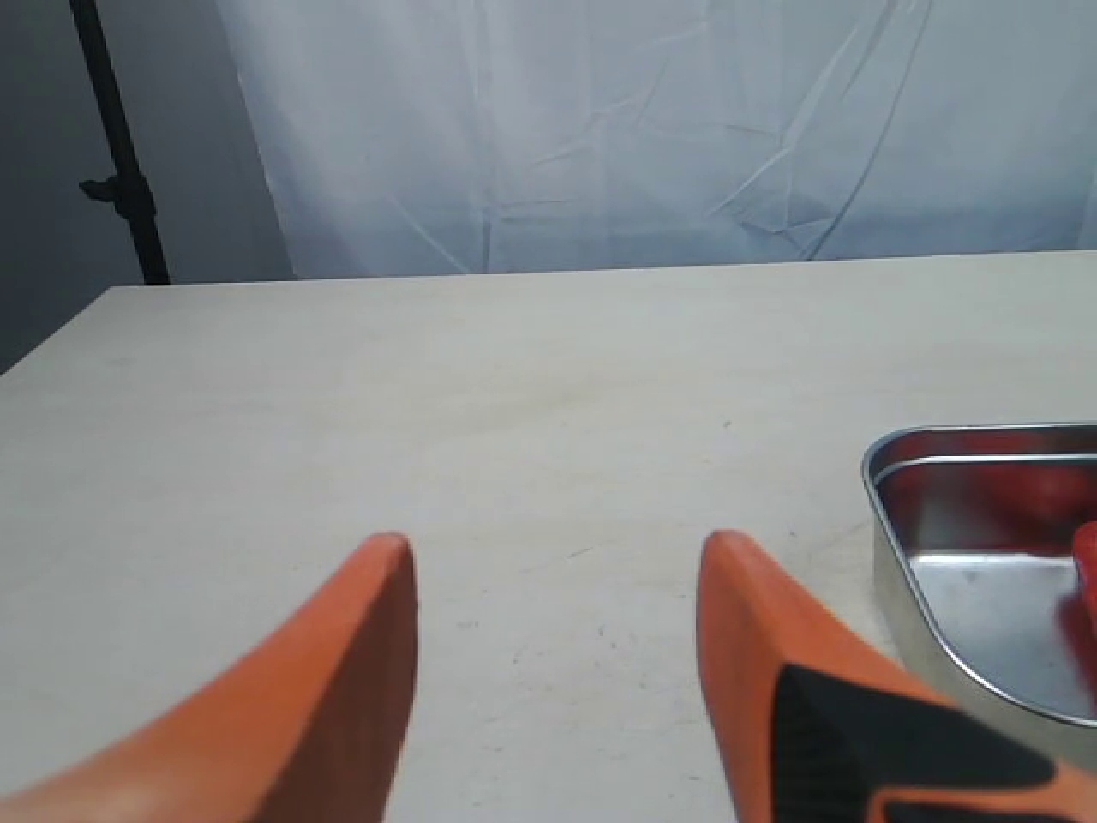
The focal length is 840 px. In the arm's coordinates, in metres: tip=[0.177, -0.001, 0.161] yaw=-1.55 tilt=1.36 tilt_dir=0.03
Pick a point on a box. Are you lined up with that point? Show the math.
Box: at (892, 474)
Spot straight below the gripper: below the picture
Gap right in the picture ≈ 0.145 m
Gap up in the picture ≈ 0.203 m
Picture right, in the arm's axes = (cos(yaw), sin(yaw)) = (cos(-1.55), sin(-1.55)) = (0.021, -1.000)
Picture up, in the arm's axes = (-sin(yaw), cos(yaw)) = (1.000, 0.021)
Move = gap right * picture right + gap up * picture up = 0.145 * (0.021, -1.000) + 0.203 * (1.000, 0.021) = (0.206, -0.141) m
Goal = tip + move = (0.177, -0.001) + (0.206, -0.141) = (0.383, -0.142) m
Distance to move = sqrt(0.206^2 + (-0.141)^2) = 0.250 m
Lined up (within 0.02 m)? 0.250 >= 0.02, so no
